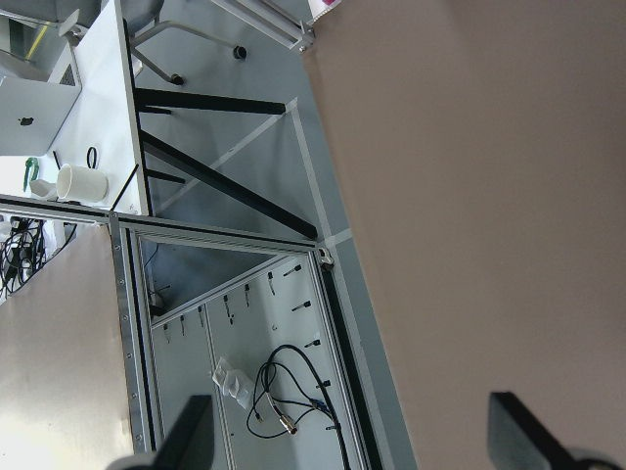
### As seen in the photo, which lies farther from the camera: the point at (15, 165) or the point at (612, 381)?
point at (15, 165)

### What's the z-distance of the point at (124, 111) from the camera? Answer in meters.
1.27

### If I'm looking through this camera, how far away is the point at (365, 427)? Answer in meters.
1.47

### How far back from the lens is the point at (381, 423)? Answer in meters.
1.49

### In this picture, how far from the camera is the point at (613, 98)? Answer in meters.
0.43

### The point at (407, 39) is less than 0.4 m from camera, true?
no

